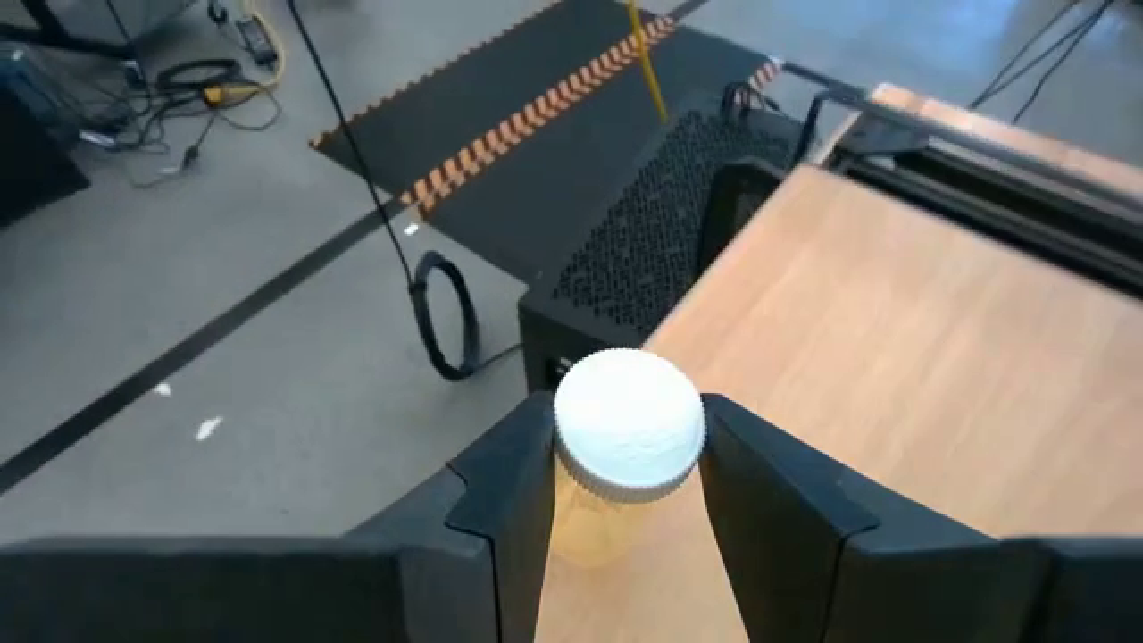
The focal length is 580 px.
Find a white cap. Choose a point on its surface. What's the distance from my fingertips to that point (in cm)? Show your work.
Where the fingertips would meet: pixel (629, 428), depth ≈ 11.0 cm
White cap: pixel (629, 402), depth ≈ 10.4 cm
Forward = object depth - fingertip depth = 10.4 - 11.0 = -0.6 cm
Right of the fingertips ≈ -0.1 cm
Down from the fingertips ≈ -0.6 cm
Straight-line distance = sqrt(forward^2 + right^2 + down^2) = sqrt((-0.6)^2 + (-0.1)^2 + (-0.6)^2) = 0.9 cm
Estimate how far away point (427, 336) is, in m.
1.13
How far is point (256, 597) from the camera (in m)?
0.04
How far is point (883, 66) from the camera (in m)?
2.21
